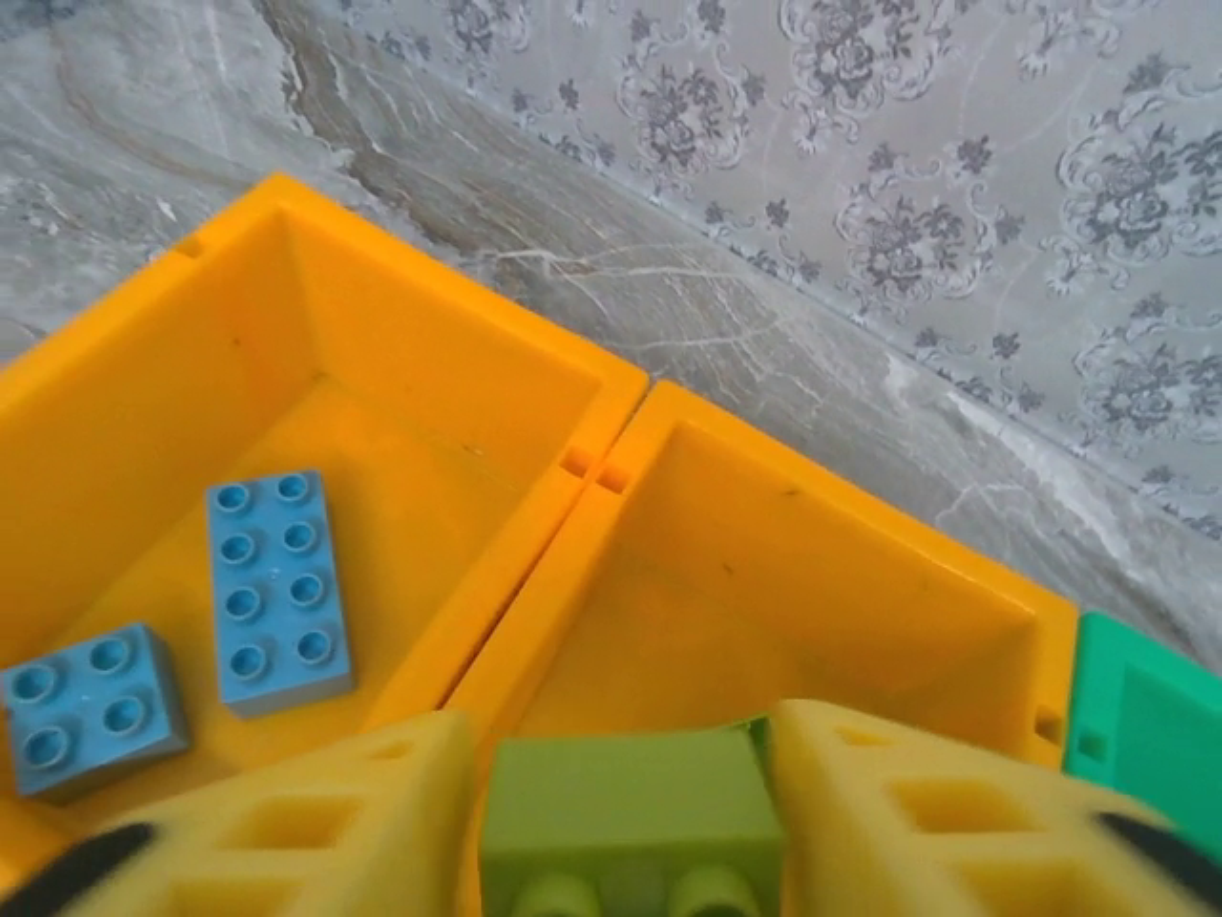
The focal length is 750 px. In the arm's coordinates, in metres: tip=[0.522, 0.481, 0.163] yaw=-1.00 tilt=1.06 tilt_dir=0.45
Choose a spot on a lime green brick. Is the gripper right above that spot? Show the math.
Lime green brick: pixel (631, 822)
Spot straight below the gripper: (622, 741)
Error right in the picture ≈ -0.003 m
Error up in the picture ≈ -0.011 m
Picture right, in the arm's axes = (cos(yaw), sin(yaw)) = (cos(-1.00), sin(-1.00)) = (0.540, -0.841)
Picture up, in the arm's axes = (-sin(yaw), cos(yaw)) = (0.841, 0.540)
Move = error right × picture right + error up × picture up = -0.003 × (0.540, -0.841) + (-0.011) × (0.841, 0.540) = (-0.011, -0.003) m
New position = tip + move = (0.522, 0.481) + (-0.011, -0.003) = (0.511, 0.478) m
Length of the move = √((-0.011)² + (-0.003)²) = 0.011 m
Lined up (within 0.02 m)? 0.011 < 0.02, so yes
